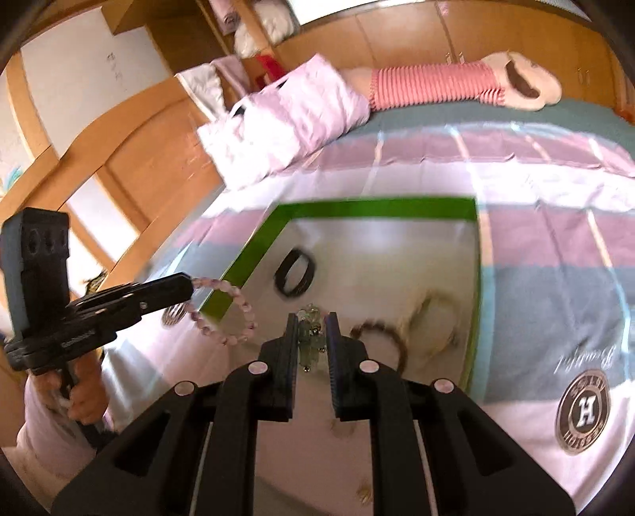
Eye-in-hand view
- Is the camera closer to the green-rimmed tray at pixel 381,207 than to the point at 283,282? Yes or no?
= Yes
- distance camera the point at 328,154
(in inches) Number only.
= 25
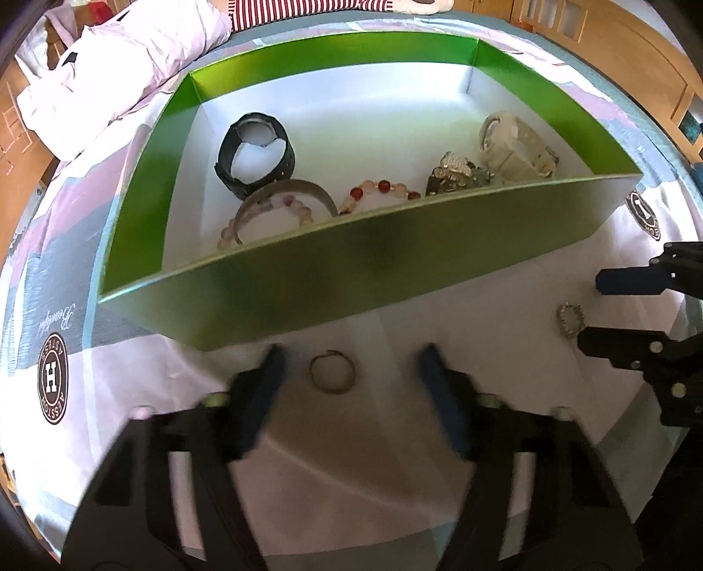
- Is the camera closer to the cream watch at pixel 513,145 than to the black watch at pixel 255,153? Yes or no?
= Yes
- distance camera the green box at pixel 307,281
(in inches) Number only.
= 3
